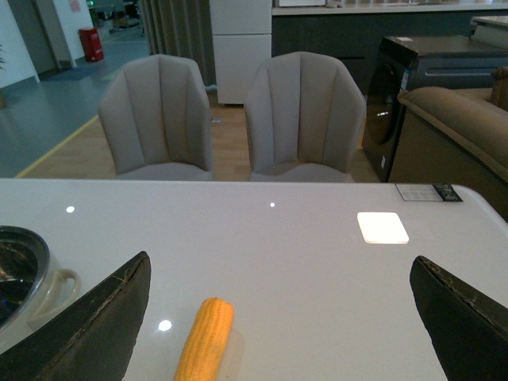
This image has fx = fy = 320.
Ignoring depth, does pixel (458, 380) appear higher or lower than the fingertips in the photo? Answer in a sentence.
Pixel (458, 380) is lower in the photo.
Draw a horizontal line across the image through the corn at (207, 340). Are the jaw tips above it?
Yes.
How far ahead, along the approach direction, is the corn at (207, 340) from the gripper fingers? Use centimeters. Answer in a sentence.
The gripper's remaining advance to be level with the corn at (207, 340) is 16.7 centimeters.
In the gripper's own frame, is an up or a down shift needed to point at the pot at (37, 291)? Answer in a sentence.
In the gripper's own frame, the vertical direction toward the pot at (37, 291) is down.
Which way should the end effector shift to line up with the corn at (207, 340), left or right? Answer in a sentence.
The corn at (207, 340) is positioned to the gripper's left.
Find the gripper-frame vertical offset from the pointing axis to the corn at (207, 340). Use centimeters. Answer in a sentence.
The gripper's vertical error to the corn at (207, 340), expressed in its own frame, is 27.8 centimeters down.
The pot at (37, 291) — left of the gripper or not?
yes
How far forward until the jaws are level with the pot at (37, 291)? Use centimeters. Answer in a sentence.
Along the tool axis, the pot at (37, 291) sits beyond the tool tip by 17.5 centimeters.
